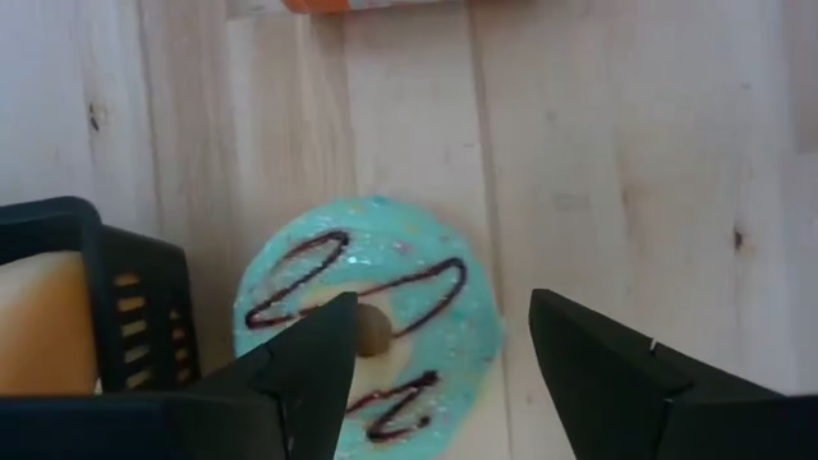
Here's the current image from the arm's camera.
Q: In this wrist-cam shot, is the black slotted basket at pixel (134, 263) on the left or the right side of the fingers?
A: Left.
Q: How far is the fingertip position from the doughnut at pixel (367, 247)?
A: Roughly 3.0 cm.
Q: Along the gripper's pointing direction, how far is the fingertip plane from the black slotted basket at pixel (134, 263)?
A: Roughly 1.3 cm.
